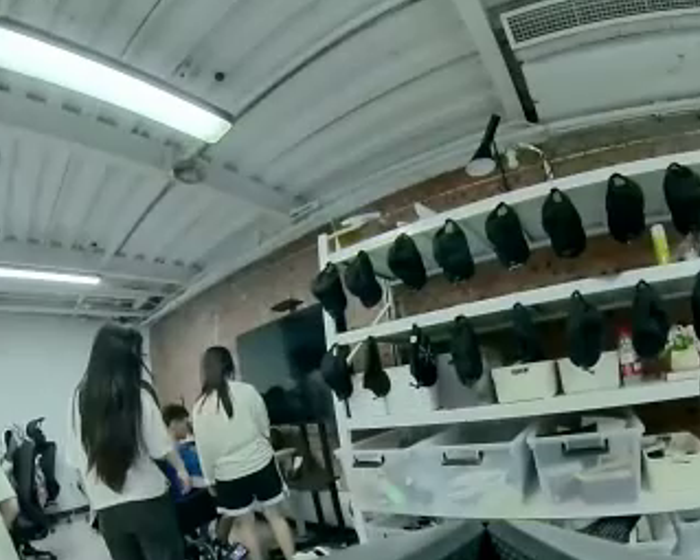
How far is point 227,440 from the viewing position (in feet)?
5.879

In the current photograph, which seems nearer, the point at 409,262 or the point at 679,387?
the point at 679,387

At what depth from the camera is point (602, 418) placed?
0.986 meters

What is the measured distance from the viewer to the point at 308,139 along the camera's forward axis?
236.9 centimetres

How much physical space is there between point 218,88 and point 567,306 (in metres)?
2.137

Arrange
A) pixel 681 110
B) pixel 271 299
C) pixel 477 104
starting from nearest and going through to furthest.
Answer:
pixel 681 110
pixel 477 104
pixel 271 299

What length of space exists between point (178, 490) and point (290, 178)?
2.382 meters

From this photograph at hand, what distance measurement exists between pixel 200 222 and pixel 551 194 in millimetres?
3141

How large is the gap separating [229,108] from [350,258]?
1229 mm

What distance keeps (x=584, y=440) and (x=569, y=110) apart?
1.705 m

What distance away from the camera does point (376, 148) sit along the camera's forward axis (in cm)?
246.6

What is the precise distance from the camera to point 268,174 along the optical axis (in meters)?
2.730

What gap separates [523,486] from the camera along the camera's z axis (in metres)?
0.943

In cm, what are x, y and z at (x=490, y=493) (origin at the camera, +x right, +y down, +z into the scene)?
(49.0, 80.9, 100.4)

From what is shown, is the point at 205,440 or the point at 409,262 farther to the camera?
the point at 205,440

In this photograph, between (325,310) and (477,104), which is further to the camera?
(477,104)

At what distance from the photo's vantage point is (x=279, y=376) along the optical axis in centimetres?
222.8

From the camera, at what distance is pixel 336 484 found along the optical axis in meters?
2.022

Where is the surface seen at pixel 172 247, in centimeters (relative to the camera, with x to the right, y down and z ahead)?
(-193.1, -39.4, 373.2)

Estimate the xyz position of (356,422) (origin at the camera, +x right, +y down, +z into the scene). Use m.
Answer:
(0.005, 0.670, 1.509)

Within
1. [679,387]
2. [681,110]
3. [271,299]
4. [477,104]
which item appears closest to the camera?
[679,387]

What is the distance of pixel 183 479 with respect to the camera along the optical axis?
1988 millimetres

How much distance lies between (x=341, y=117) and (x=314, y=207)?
2.443ft
